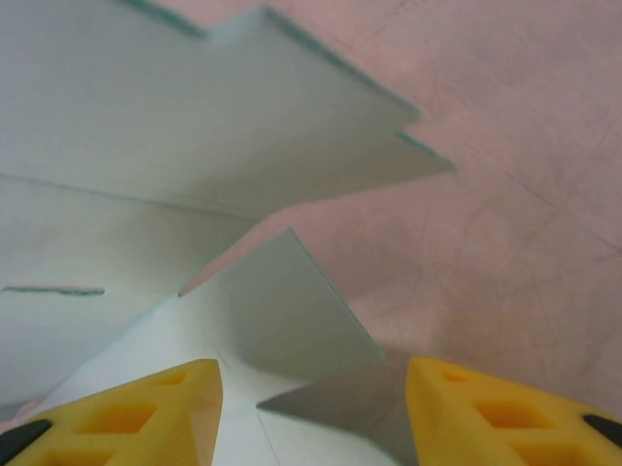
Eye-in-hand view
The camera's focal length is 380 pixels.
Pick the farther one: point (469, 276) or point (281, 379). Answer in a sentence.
When point (469, 276) and point (281, 379) are compared by camera distance, the farther is point (281, 379).

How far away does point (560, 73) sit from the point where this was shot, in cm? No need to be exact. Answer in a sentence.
Point (560, 73) appears at a camera distance of 8 cm.

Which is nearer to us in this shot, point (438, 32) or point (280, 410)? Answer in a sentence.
Between point (438, 32) and point (280, 410), the lens is nearest to point (438, 32).

